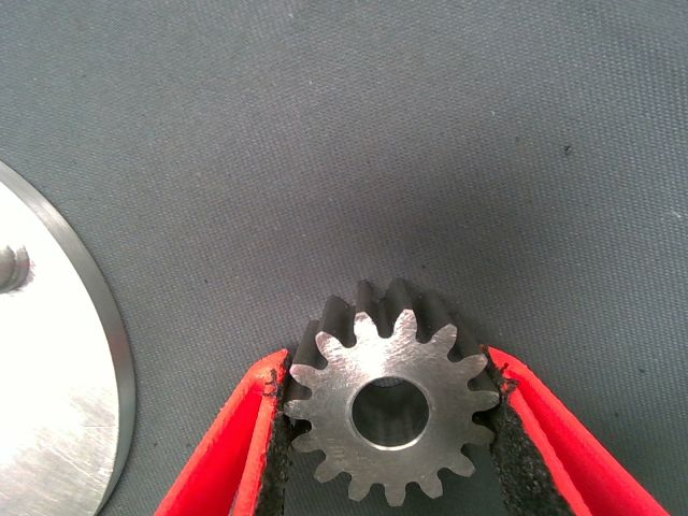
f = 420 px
How far from the camera would you say point (x=359, y=157) is?
A) 5.4cm
B) 9.4cm
B) 9.4cm
So how far away from us is point (x=188, y=340) in this picture?
A) 7.1cm
B) 10.4cm
B) 10.4cm
What is the distance between the camera and point (x=341, y=96)?
A) 9.1cm
B) 2.7cm
C) 16.9cm
D) 4.9cm
A) 9.1cm
I need the actual distance from point (x=625, y=102) to point (x=359, y=157), not the on-screen one.
A) 11.6cm
B) 5.9cm
B) 5.9cm
If I drew a straight line from point (x=341, y=96) to point (x=188, y=340), how long would it be?
A) 2.0cm
B) 6.9cm
C) 3.7cm
D) 13.0cm
B) 6.9cm
What depth does the camera see point (x=391, y=115) at?
A) 13.8cm
B) 9.2cm
C) 6.1cm
D) 20.7cm
B) 9.2cm
How far do you reckon point (x=391, y=115) is from point (x=257, y=397)?
A) 10.2cm
B) 6.6cm
B) 6.6cm
